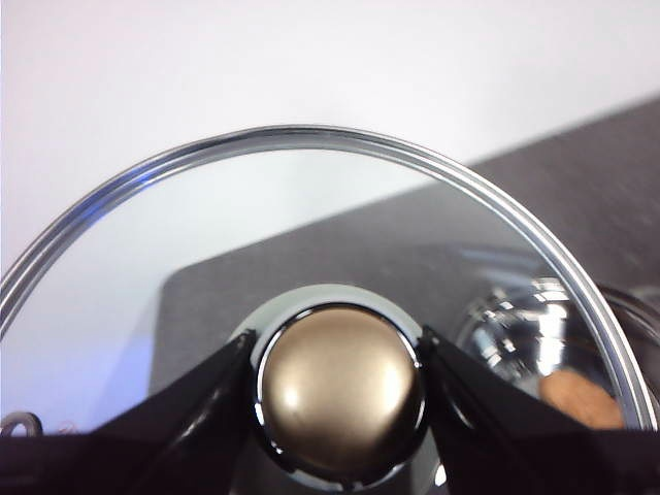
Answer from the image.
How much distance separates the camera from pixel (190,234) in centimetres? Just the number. 75.3
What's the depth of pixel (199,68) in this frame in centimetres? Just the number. 65.9
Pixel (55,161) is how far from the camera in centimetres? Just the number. 64.6
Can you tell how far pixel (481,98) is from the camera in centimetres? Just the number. 76.7
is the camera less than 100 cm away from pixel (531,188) yes
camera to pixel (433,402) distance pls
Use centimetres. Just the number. 11.4
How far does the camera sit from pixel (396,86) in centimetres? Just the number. 72.9
